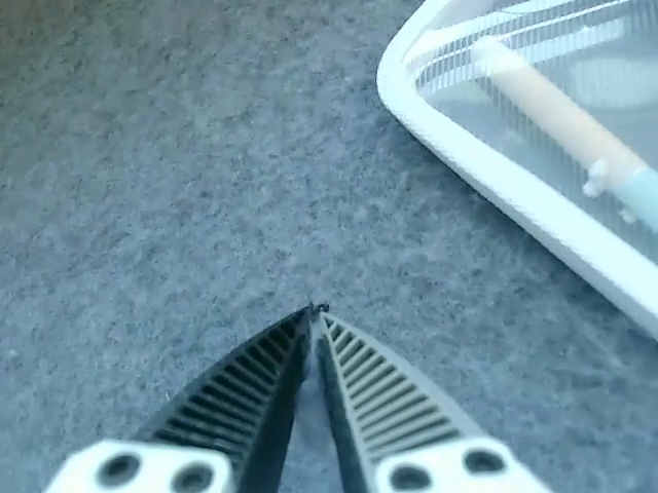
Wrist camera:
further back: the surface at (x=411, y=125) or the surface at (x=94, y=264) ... the surface at (x=94, y=264)
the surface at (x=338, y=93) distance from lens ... 19.6 cm
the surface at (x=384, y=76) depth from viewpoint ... 17.6 cm
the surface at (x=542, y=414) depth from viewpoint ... 13.2 cm
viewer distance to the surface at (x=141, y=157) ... 23.4 cm
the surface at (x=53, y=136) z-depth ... 27.1 cm
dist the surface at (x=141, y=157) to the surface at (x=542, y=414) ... 20.7 cm
